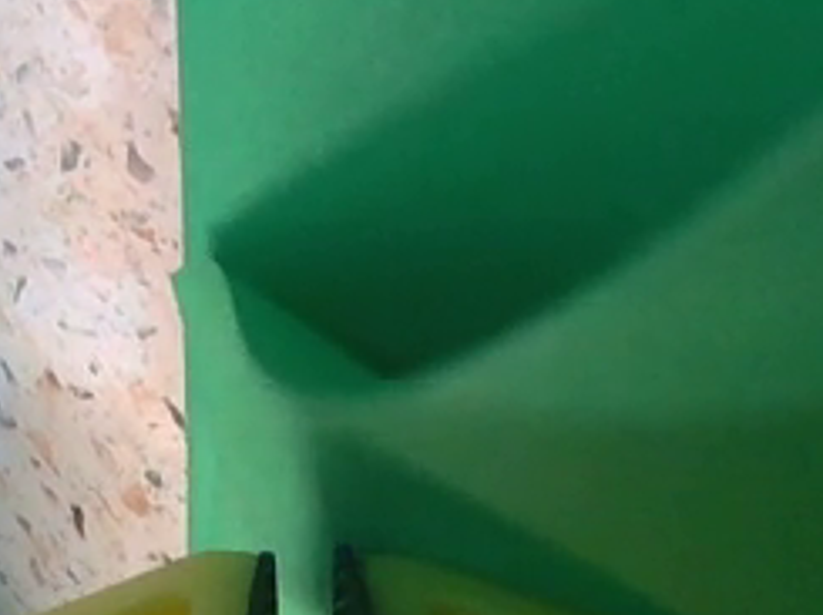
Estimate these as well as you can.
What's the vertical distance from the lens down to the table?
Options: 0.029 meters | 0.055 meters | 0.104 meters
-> 0.055 meters
